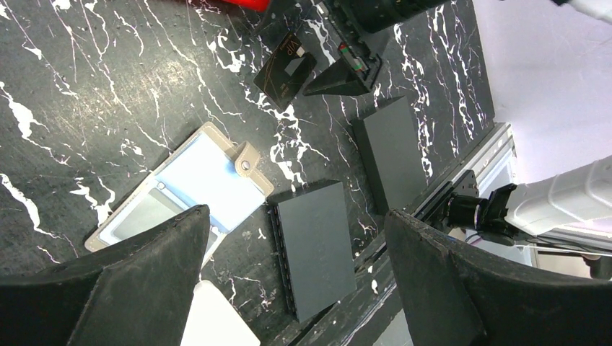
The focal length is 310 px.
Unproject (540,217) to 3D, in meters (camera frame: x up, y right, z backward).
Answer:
(-0.057, 0.332, -0.426)

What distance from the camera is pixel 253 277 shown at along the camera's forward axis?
37.2 centimetres

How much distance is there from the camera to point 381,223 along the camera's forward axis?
49.8 centimetres

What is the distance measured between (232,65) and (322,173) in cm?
17.6

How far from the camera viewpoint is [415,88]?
1.705 ft

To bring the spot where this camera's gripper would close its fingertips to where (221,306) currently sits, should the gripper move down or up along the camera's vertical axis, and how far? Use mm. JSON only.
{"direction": "down", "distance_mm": 122}

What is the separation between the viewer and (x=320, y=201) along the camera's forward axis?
1.276 ft

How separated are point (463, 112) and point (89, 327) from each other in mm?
680

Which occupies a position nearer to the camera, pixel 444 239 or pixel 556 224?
pixel 444 239

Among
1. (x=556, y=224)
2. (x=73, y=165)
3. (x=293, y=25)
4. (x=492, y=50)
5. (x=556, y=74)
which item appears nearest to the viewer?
(x=73, y=165)

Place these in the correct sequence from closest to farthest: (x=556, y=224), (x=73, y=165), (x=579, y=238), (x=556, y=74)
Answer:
1. (x=73, y=165)
2. (x=556, y=224)
3. (x=556, y=74)
4. (x=579, y=238)

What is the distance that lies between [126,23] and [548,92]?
74.6 centimetres

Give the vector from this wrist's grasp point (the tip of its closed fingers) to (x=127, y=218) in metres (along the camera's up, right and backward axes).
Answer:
(-0.020, -0.154, -0.130)

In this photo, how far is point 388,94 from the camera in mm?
483

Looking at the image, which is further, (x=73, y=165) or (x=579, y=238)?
(x=579, y=238)

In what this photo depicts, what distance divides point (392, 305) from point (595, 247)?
53.7 cm

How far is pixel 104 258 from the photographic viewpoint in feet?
0.268

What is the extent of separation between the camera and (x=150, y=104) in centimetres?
29.4

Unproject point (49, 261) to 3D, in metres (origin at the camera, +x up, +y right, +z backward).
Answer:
(-0.072, -0.211, -0.259)

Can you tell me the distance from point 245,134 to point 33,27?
197 millimetres

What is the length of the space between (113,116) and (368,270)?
1.323 feet

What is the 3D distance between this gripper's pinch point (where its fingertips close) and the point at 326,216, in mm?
252

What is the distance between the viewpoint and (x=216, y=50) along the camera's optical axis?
0.325 metres

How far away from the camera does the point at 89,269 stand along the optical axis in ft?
0.238

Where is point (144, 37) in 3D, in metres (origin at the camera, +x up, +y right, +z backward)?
(0.128, -0.145, -0.287)

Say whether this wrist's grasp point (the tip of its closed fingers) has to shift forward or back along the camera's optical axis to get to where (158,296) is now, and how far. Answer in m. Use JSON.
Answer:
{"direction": "back", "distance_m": 0.053}

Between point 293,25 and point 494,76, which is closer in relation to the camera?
point 293,25
